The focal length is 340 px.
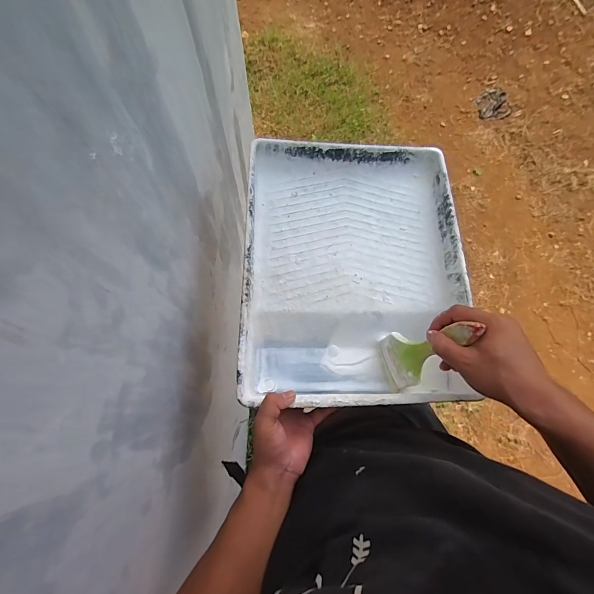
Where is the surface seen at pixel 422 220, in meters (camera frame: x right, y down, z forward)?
(0.181, -0.111, 0.489)

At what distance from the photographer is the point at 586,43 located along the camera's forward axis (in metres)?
1.66

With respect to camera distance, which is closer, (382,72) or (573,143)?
(573,143)

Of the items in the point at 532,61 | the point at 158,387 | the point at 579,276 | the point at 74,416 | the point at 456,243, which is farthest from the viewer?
the point at 532,61

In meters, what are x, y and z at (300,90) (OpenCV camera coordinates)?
(0.018, -0.948, 1.553)

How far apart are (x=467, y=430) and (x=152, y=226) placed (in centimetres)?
130.2

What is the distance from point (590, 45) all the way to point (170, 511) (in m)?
2.51

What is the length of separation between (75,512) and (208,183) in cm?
43.2

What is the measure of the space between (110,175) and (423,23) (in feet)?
7.57

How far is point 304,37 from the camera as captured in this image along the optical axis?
1.85 m

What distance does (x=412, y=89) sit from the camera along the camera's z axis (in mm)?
1789

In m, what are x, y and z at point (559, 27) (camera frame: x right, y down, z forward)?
(1.320, -1.354, 1.703)

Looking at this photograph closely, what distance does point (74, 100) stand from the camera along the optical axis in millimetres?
207

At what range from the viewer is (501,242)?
1.55 m

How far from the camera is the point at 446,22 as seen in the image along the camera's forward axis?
6.035 ft

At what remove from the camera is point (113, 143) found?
254mm

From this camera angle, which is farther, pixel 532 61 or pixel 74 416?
pixel 532 61

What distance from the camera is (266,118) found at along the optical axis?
1.51 meters

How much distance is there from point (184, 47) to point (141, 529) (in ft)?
1.71

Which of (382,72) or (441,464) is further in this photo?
(382,72)

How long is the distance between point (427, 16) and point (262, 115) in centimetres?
118.2

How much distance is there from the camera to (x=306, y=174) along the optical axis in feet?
1.62

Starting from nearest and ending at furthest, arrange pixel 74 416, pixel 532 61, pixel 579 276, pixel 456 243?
pixel 74 416 < pixel 456 243 < pixel 579 276 < pixel 532 61
